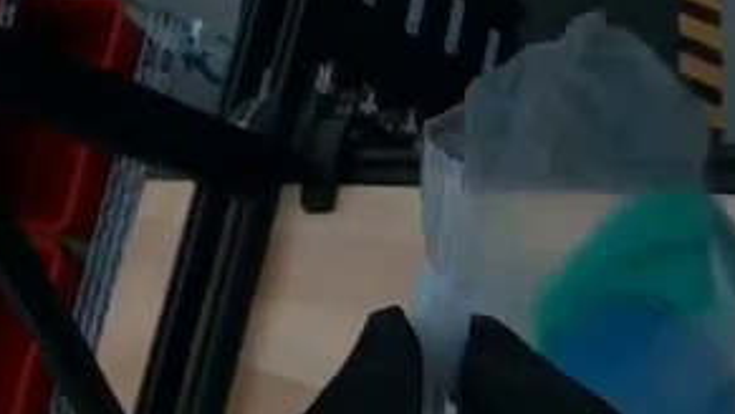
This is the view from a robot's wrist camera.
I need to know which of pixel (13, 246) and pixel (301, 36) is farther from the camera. pixel (301, 36)
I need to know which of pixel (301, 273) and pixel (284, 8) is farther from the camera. pixel (284, 8)
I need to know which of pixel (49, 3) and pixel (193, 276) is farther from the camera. pixel (49, 3)
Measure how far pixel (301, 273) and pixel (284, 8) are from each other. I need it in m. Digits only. 0.201
